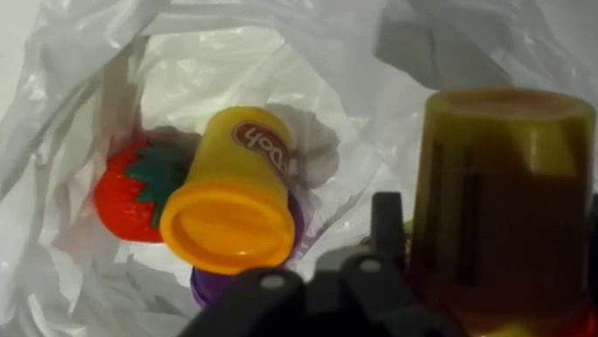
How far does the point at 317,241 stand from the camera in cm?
32.4

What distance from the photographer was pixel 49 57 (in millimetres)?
206

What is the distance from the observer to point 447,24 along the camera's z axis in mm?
198

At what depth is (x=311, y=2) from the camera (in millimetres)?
174

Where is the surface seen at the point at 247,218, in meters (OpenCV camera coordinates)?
(-0.019, 0.019, 0.250)

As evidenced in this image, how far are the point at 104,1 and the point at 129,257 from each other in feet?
0.650

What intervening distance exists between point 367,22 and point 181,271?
232 millimetres

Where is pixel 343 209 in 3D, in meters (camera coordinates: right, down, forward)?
(0.022, 0.020, 0.308)

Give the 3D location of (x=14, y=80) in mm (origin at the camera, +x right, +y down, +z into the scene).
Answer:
(-118, -37, 283)

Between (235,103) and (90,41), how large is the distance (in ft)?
0.261

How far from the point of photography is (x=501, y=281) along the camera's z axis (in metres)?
0.132

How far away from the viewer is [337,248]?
0.323 metres

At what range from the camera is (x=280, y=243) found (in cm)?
25.6

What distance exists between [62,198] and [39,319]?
83 millimetres

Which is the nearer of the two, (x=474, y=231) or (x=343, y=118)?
(x=474, y=231)

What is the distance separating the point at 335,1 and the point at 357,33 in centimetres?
1.3

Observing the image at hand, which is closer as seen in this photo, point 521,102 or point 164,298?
point 521,102

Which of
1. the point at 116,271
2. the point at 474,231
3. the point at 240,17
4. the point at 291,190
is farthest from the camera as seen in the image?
the point at 116,271

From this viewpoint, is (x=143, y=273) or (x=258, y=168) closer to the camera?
(x=258, y=168)

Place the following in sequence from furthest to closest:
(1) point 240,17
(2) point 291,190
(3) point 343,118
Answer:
(2) point 291,190
(3) point 343,118
(1) point 240,17

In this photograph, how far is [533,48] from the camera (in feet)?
0.693

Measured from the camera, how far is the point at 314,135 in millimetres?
283

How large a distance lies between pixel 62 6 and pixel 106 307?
206 millimetres
